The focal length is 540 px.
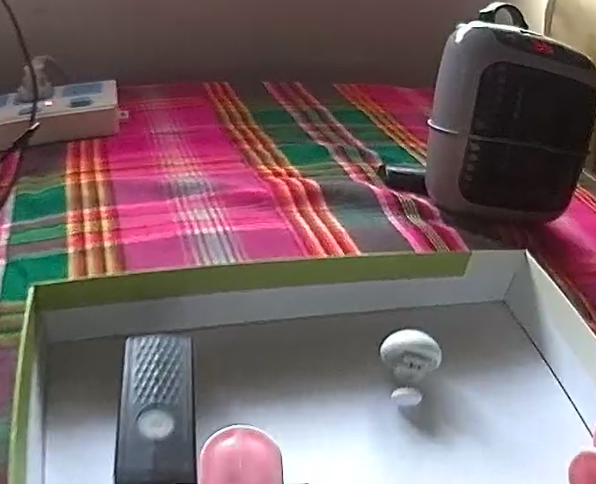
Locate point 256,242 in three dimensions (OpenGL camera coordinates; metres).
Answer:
(-0.023, 0.000, -0.299)

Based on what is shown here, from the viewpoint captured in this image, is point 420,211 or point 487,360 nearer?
point 487,360

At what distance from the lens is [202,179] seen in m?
0.357

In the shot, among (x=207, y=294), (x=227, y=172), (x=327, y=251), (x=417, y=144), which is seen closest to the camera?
(x=207, y=294)

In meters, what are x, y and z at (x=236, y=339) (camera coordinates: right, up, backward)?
(-0.027, -0.042, -0.233)

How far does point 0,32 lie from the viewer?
46.4 cm

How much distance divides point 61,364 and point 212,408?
6.8 centimetres

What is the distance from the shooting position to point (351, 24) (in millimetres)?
602

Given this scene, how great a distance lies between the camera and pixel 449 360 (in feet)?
0.791

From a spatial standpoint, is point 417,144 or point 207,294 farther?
point 417,144

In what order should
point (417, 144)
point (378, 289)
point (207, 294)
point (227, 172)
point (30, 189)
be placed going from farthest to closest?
1. point (417, 144)
2. point (227, 172)
3. point (30, 189)
4. point (378, 289)
5. point (207, 294)

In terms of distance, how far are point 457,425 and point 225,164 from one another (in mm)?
243

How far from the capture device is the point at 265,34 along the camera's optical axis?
57.4 cm

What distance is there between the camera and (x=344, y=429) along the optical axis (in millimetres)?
201

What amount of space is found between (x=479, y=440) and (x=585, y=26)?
68.0 cm

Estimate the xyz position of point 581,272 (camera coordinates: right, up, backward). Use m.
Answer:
(0.192, -0.012, -0.333)

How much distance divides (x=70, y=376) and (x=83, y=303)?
31mm

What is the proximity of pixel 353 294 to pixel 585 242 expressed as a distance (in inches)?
8.96

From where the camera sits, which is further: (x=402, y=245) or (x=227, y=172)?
(x=227, y=172)

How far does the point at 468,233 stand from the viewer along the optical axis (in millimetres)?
343

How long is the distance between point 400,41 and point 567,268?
40.1 cm

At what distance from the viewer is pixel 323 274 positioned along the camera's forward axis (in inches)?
9.38

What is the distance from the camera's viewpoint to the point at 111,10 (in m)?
0.501
